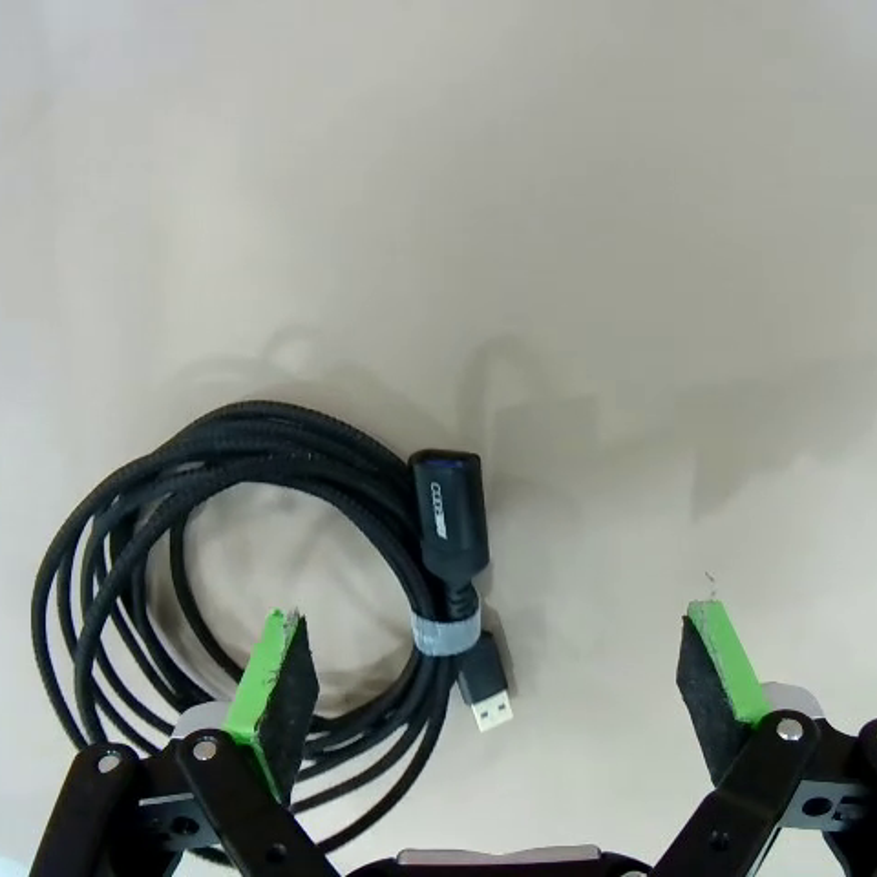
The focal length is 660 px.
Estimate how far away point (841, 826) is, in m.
0.087
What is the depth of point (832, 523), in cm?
18.0
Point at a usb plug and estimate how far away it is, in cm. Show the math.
Position in the image: (485, 687)
Edges: (458, 687), (504, 675)
Size in the image = √((504 - 458)² + (687 - 675)²) = 48 px
Real size ≈ 1.4 cm
Depth = focal length · real size / size in the image = 660 · 1.4 / 48 = 19.2 cm
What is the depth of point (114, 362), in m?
0.172
